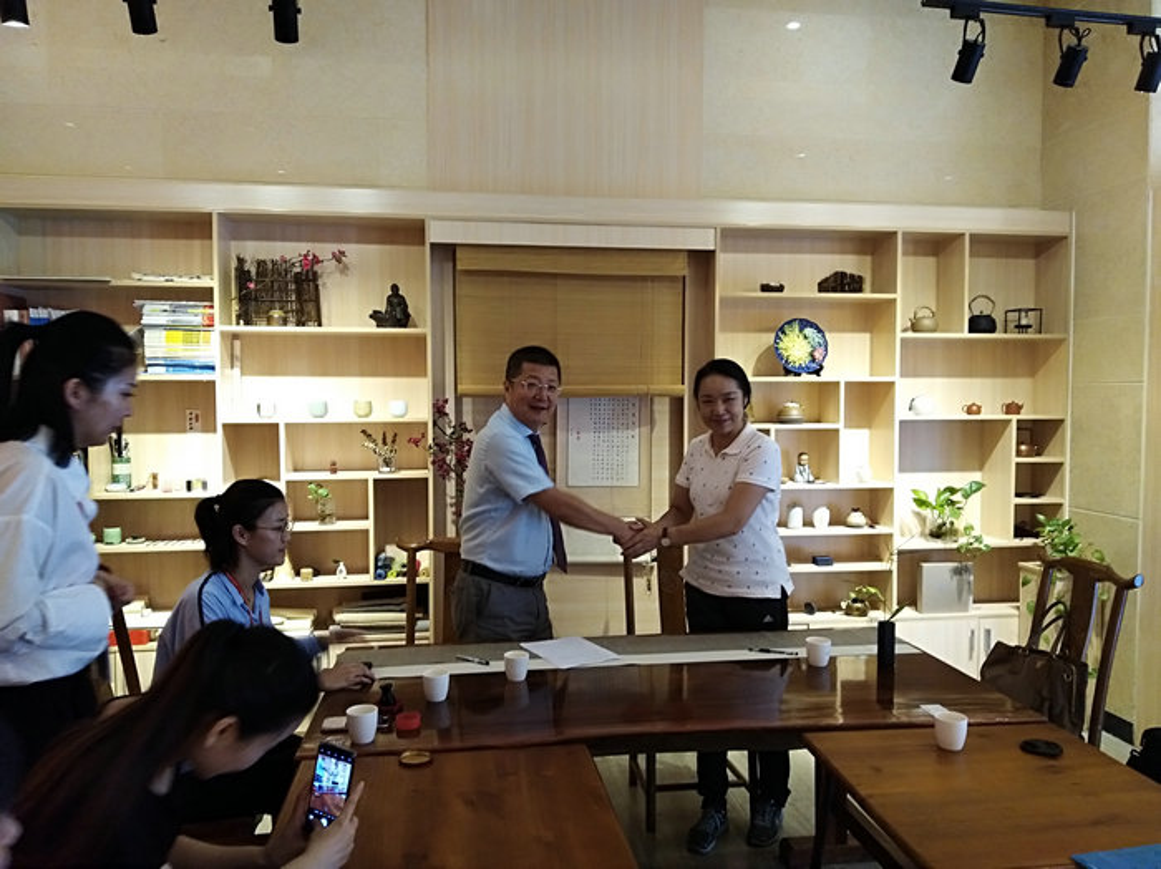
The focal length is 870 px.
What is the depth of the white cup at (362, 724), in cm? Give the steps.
Edge pixels: (363, 703), (363, 745)
Actual span ≈ 10.0 cm
Span in the image = 745 - 703 = 42 px
Distance = focal length · actual span / span in the image = 870 · 10.0 / 42 = 207.1 cm
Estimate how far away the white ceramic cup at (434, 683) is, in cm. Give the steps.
Edge pixels: (437, 666), (437, 703)
Actual span ≈ 9.8 cm
Span in the image = 703 - 666 = 37 px
Distance = focal length · actual span / span in the image = 870 · 9.8 / 37 = 230.4 cm
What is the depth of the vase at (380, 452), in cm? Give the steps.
Edge pixels: (383, 430), (382, 473)
Actual span ≈ 18.8 cm
Span in the image = √((383 - 382)² + (473 - 430)²) = 43 px
Distance = focal length · actual span / span in the image = 870 · 18.8 / 43 = 380.4 cm
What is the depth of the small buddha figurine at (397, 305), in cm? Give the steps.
Edge pixels: (391, 283), (407, 327)
Actual span ≈ 21.0 cm
Span in the image = √((407 - 391)² + (327 - 283)²) = 47 px
Distance = focal length · actual span / span in the image = 870 · 21.0 / 47 = 388.7 cm
